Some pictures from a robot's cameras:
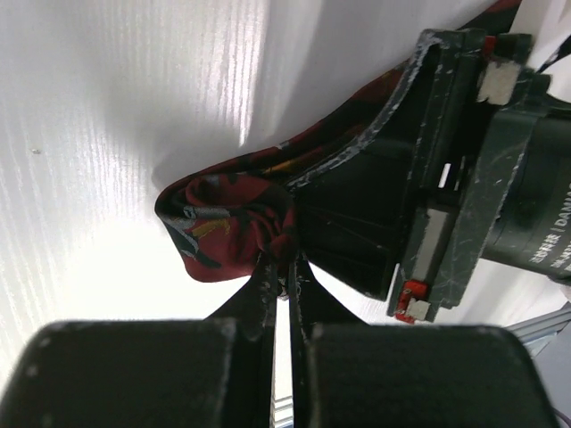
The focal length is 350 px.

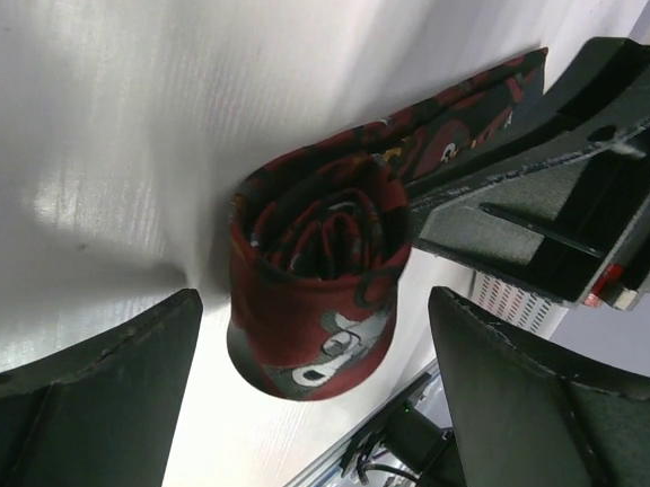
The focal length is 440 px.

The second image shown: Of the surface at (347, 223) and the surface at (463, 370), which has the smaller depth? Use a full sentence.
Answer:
Looking at the surface at (347, 223) and the surface at (463, 370), the camera sits closer to the surface at (463, 370).
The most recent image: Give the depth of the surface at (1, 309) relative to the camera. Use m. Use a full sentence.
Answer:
The surface at (1, 309) has a depth from the camera of 0.10 m.
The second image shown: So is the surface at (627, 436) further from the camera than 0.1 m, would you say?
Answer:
no
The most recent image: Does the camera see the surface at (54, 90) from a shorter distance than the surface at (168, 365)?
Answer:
yes
